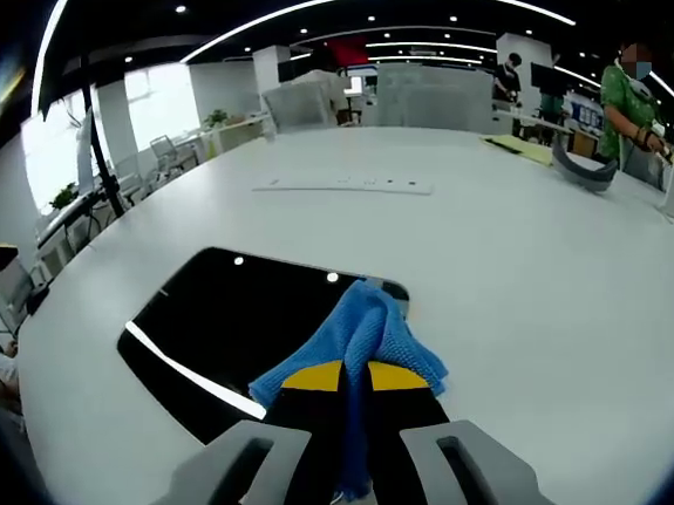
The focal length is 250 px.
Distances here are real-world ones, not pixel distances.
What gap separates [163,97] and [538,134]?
21.616 feet

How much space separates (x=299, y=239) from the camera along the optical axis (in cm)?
25.4

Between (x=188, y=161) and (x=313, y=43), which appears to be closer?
(x=188, y=161)

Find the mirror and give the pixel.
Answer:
(245, 315)

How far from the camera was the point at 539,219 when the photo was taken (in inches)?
9.13

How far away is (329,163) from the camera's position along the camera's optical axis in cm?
47.1

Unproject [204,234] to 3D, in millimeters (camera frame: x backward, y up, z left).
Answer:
(-298, 23, 178)

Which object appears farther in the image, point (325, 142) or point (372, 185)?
point (325, 142)

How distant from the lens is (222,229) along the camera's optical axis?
0.301 m

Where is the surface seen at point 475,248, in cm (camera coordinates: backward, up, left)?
(-20.7, 0.3, -13.0)

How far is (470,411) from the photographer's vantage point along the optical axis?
99mm

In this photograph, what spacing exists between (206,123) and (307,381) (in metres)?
4.487

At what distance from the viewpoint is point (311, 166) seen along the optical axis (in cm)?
46.5

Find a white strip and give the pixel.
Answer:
(345,184)

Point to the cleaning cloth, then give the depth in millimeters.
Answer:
[358, 339], 117 millimeters

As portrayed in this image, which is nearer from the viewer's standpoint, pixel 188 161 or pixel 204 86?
pixel 188 161

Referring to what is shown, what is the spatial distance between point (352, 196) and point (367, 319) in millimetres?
230

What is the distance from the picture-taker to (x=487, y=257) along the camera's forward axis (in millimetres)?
195

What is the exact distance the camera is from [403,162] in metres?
0.431

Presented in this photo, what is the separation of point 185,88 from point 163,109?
0.717 meters

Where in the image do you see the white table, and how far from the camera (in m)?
[516,258], 0.187 m
